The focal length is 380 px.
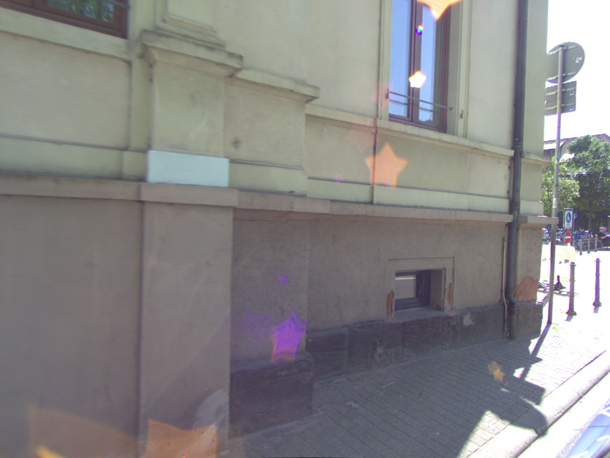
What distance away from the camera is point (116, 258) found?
6.71ft

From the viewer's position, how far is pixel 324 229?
135 inches

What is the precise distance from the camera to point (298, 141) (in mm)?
2851

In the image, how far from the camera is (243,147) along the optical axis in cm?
263

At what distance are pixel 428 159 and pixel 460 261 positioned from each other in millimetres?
1227

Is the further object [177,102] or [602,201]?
[602,201]

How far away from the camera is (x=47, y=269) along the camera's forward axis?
6.20 ft

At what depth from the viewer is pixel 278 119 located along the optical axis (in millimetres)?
2747

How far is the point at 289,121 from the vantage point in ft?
9.13

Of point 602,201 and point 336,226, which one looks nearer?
point 336,226

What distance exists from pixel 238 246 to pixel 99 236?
2.75ft

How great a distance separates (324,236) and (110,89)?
6.50ft

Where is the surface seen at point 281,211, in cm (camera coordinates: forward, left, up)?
(270, 16, 12)

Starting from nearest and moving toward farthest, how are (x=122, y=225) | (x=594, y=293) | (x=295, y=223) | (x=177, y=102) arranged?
1. (x=122, y=225)
2. (x=177, y=102)
3. (x=295, y=223)
4. (x=594, y=293)

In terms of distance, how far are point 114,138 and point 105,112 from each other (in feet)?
0.48

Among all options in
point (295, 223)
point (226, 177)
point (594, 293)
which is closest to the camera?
point (226, 177)

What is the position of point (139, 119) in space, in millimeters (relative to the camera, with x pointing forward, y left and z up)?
(2241, 975, 622)

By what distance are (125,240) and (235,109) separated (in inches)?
43.2

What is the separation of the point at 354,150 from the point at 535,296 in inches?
257

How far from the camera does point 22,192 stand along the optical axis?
5.97ft

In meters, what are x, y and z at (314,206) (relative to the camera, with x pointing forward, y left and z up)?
(3.22, -0.08, 0.18)

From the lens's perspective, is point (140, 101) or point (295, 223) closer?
point (140, 101)

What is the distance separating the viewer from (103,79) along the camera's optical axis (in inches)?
85.1
